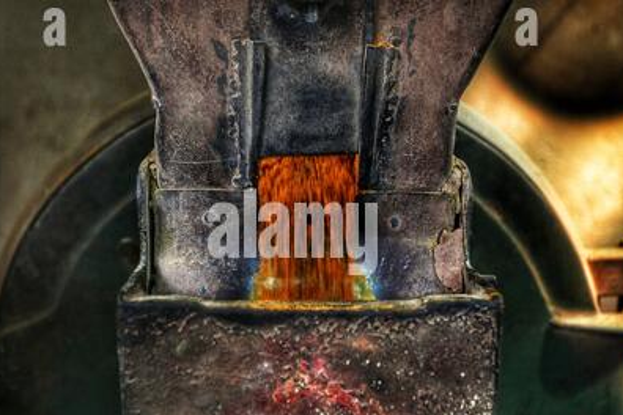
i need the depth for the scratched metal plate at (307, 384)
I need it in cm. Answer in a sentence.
The scratched metal plate at (307, 384) appears at a camera distance of 81.8 cm.

